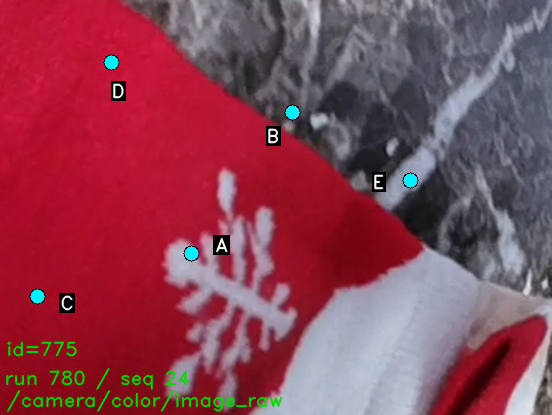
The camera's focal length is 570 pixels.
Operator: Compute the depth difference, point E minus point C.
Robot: 4.2 centimetres.
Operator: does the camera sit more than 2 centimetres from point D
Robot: Yes.
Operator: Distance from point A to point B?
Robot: 2.8 centimetres.
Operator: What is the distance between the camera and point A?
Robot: 6.2 centimetres.
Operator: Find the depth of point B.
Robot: 7.9 centimetres.
